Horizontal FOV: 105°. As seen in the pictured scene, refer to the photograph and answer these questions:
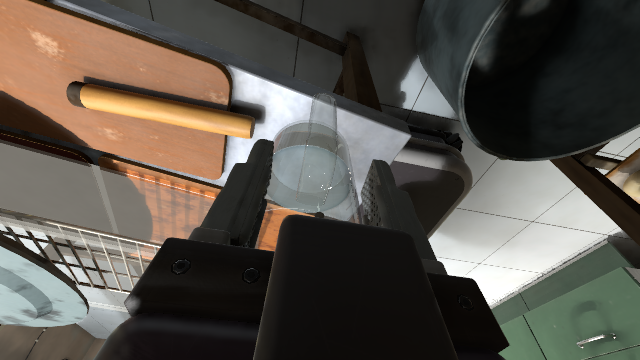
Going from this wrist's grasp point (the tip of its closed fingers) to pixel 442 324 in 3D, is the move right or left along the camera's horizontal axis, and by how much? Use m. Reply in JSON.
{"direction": "right", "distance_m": 0.021}

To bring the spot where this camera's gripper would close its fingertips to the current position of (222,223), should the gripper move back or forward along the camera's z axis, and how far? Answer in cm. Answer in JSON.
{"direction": "back", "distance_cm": 6.9}

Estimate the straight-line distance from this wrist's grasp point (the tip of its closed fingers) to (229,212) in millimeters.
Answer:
76

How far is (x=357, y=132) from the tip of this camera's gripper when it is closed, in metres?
0.156

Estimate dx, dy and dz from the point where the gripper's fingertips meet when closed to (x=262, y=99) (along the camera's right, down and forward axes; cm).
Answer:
(-6.4, -8.2, 11.8)

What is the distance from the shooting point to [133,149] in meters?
0.315

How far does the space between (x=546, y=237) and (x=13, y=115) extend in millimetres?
1818

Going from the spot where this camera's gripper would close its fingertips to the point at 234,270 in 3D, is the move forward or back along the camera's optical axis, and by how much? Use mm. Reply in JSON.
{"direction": "back", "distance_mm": 93}

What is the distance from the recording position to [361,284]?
45mm

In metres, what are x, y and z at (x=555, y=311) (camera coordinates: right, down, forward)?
(1.283, 0.716, 1.352)

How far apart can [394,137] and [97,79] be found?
327 mm

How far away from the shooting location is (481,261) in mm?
1424

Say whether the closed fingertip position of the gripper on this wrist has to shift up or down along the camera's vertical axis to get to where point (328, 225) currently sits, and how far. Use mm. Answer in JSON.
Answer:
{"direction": "down", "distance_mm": 17}

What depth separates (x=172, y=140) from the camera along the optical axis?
303 mm

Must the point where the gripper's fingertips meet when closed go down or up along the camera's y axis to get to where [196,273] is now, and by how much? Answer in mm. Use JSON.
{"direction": "down", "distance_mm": 31}

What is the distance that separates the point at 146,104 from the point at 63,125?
13.9 cm

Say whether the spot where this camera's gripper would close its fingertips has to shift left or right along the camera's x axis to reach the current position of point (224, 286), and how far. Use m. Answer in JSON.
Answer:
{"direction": "left", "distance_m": 0.024}

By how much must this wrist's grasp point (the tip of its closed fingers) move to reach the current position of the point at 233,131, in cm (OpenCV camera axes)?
(-9.1, -4.4, 10.4)

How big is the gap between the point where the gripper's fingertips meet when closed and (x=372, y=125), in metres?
0.157

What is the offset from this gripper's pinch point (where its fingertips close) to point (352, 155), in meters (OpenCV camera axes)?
(0.042, -0.024, 0.163)
